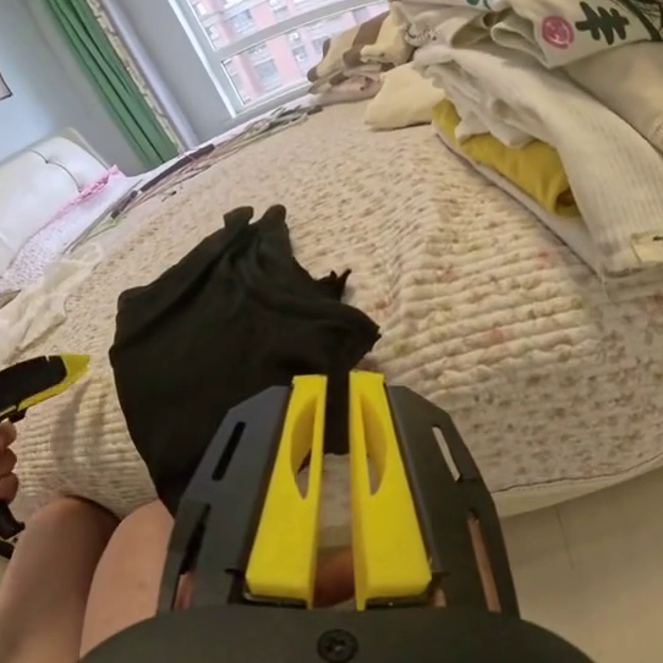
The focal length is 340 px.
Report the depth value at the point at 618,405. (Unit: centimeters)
It's roughly 23.6 cm from the lens.
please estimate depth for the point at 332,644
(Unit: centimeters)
Maybe 4.0 cm.
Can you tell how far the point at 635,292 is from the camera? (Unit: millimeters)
Around 204 mm.
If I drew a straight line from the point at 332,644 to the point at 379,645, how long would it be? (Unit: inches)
Straight line: 0.3 in.
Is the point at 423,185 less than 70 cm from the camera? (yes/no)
Yes.
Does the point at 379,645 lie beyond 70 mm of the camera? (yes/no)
No.
